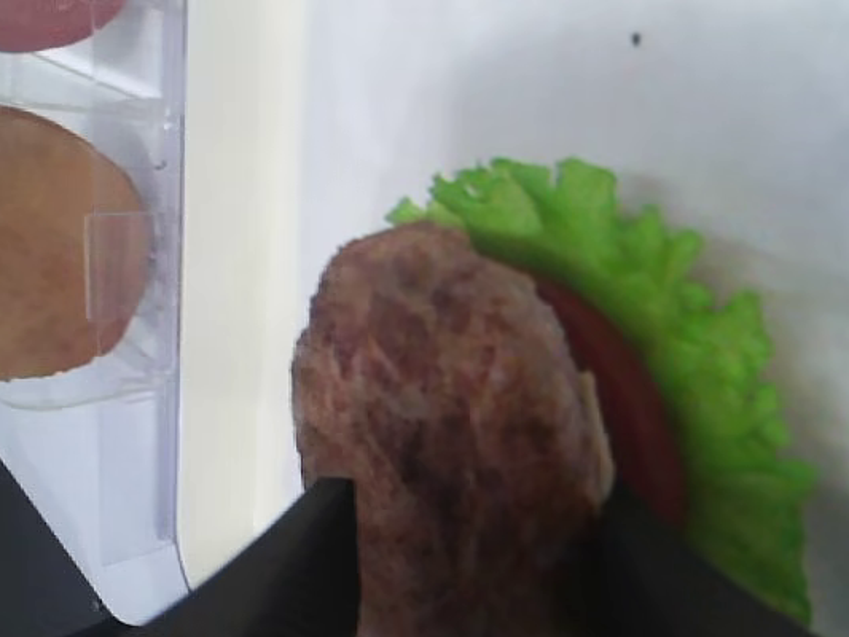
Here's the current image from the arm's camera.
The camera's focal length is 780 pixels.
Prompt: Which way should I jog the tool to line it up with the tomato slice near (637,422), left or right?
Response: Right.

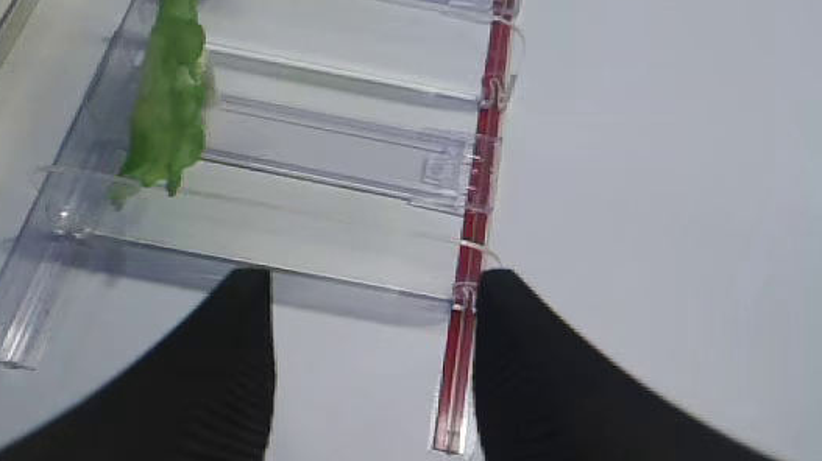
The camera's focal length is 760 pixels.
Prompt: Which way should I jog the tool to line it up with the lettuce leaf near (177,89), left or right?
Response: Left.

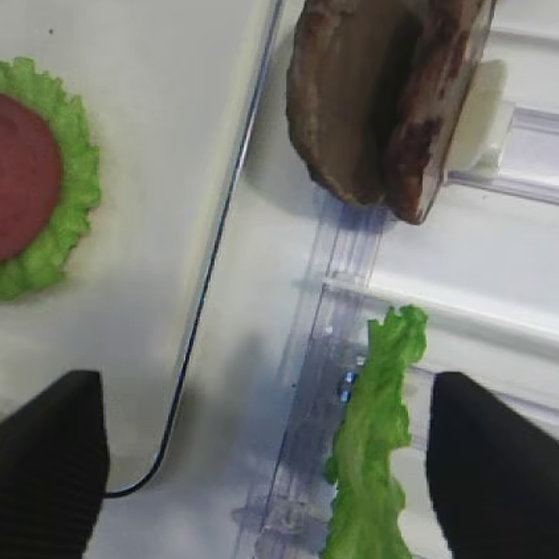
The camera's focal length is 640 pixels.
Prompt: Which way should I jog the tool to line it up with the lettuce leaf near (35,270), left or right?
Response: Left.

